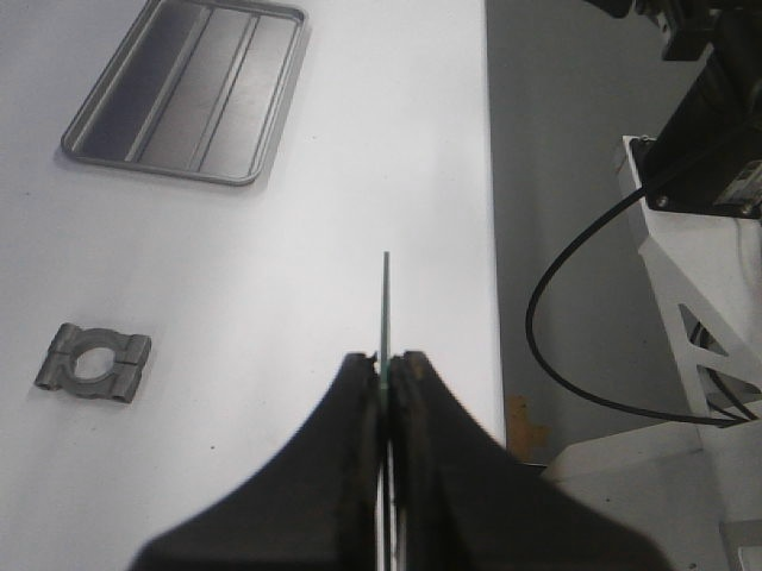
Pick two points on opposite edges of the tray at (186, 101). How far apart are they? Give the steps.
True size ≈ 14.6 cm
Edges: (103, 71), (287, 99)
Size in the image = √((287 - 103)² + (99 - 71)²) = 186 px
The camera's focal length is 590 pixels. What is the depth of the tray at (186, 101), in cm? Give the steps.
Distance = focal length × true size / size in the image = 590 × 14.6 / 186 = 46.3 cm
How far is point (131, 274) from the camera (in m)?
0.378
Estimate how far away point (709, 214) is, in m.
0.488
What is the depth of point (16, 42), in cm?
48.0
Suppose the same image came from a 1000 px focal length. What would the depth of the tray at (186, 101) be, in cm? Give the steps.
Distance = focal length × true size / size in the image = 1000 × 14.6 / 186 = 78.5 cm
